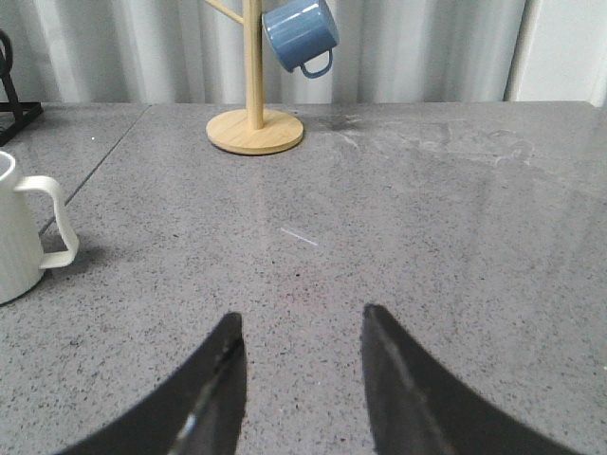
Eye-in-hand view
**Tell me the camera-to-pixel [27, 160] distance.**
~55.7 cm.

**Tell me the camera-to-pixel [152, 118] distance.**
~66.9 cm.

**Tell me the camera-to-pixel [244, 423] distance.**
~26.9 cm.

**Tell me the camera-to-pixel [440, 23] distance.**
~70.7 cm.

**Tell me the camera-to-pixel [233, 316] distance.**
~10.7 cm.

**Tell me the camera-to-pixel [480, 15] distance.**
~69.7 cm.

